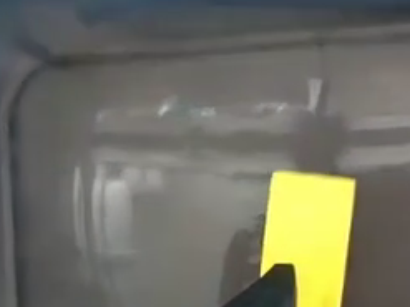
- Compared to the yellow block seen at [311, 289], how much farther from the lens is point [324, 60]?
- Approximately 2.5 cm.
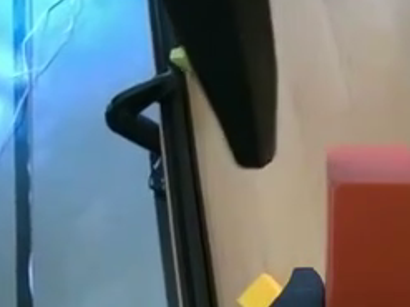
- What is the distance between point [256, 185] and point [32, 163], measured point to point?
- Approximately 177.5 cm.
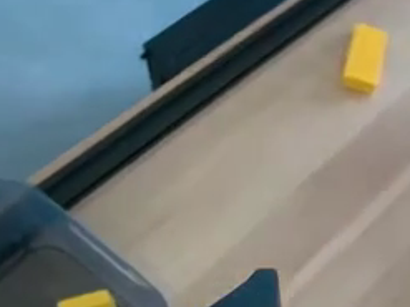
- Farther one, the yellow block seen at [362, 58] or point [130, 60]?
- Point [130, 60].
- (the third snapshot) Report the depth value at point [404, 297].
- Approximately 36.7 cm.
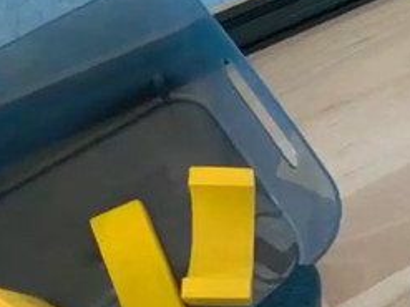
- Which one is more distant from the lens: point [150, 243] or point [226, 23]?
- Point [226, 23].
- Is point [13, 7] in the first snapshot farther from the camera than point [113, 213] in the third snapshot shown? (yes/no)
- No.
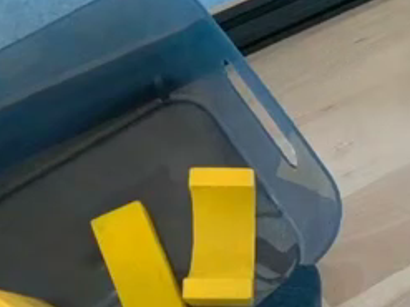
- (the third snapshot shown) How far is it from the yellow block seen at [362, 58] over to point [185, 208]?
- Approximately 19.7 cm.
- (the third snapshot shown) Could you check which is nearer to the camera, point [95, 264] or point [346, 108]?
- Point [95, 264].
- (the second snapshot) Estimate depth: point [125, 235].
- Approximately 169.7 cm.
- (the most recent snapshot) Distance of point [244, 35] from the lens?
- Approximately 30.4 cm.
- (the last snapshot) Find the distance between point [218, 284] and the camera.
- Approximately 23.3 cm.
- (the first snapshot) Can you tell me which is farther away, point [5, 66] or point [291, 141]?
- Point [5, 66].
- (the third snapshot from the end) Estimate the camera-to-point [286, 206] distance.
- Approximately 40.4 cm.
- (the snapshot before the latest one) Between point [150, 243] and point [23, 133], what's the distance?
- Approximately 8.6 cm.
